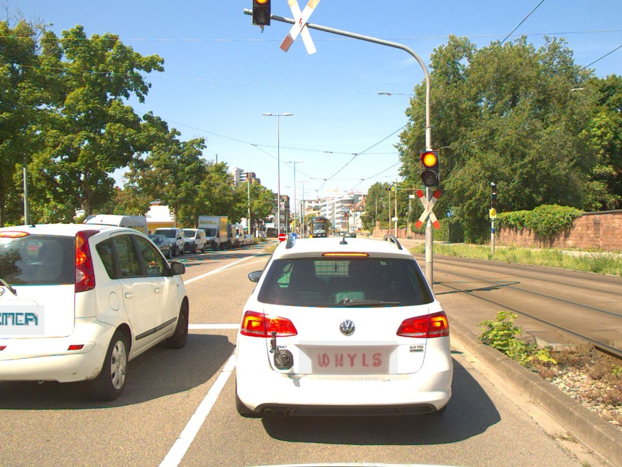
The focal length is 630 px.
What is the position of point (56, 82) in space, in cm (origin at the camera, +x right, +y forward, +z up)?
(-1021, 2553, 579)

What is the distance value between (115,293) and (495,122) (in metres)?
48.1

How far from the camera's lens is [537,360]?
286 inches

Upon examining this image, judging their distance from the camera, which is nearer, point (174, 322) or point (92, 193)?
point (174, 322)

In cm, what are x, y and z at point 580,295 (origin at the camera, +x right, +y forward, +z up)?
(557, 1278, -122)

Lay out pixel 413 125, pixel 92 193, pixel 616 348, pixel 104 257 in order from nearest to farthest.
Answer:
pixel 104 257 < pixel 616 348 < pixel 92 193 < pixel 413 125

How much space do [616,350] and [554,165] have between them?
45.5 metres

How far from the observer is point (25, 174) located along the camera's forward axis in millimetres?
29184

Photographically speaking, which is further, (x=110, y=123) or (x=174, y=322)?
(x=110, y=123)

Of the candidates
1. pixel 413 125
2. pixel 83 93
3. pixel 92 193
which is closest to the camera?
pixel 83 93

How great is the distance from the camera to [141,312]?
635 cm

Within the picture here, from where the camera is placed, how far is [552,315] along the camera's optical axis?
1001 cm

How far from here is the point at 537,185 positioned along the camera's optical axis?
50.5m

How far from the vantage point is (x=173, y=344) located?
8.17m

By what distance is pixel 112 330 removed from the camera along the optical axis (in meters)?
5.52

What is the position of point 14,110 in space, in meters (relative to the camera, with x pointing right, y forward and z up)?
(-12.05, 25.99, 4.78)

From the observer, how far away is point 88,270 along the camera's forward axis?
17.9ft

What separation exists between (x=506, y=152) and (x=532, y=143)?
2937mm

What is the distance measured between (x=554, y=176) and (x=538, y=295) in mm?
43321

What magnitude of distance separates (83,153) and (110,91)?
3.74 meters

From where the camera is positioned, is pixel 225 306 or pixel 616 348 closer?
pixel 616 348

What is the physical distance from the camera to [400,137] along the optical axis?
59.5 m

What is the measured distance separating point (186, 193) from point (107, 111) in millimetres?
21031
